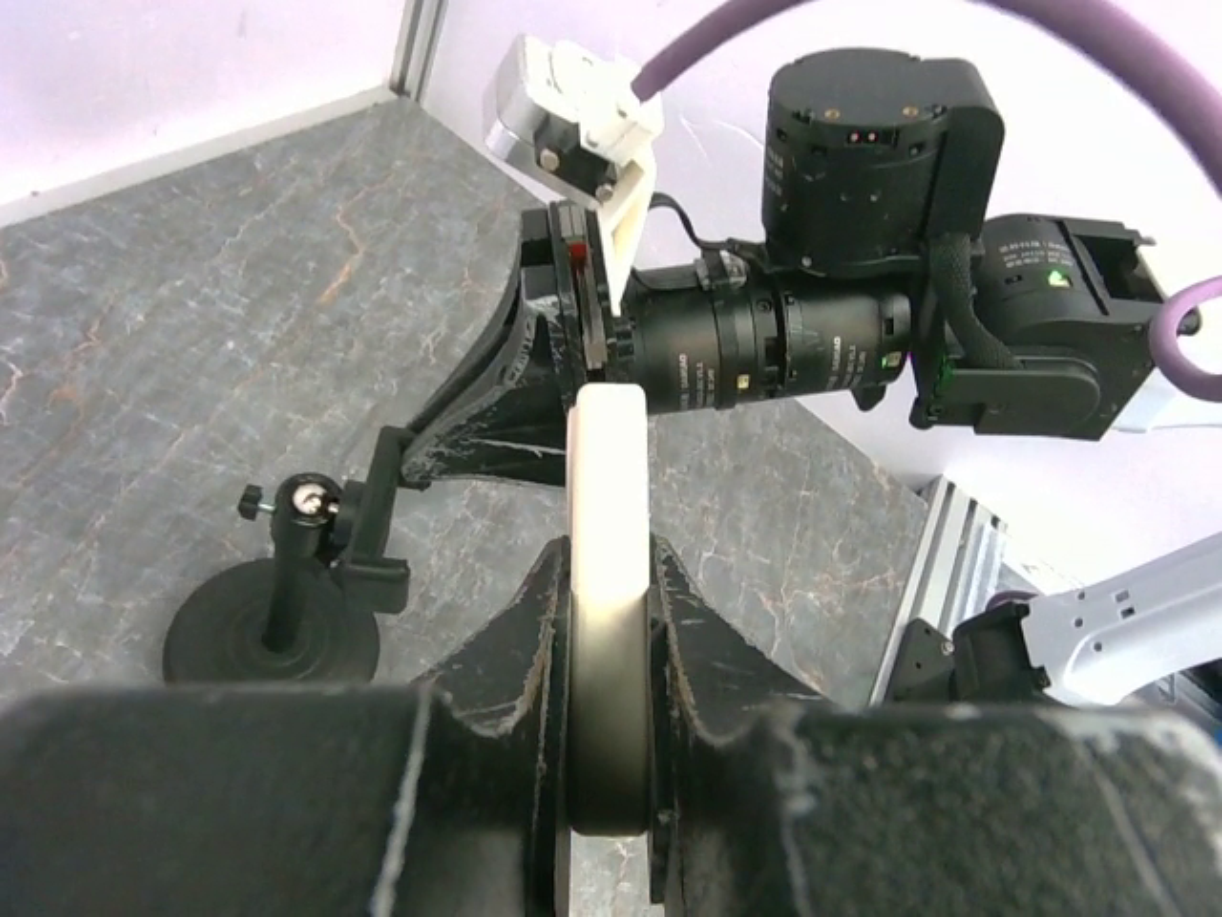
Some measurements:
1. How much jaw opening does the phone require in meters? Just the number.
0.011
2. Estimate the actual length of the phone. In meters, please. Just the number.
0.068
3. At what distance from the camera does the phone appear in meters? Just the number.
0.117
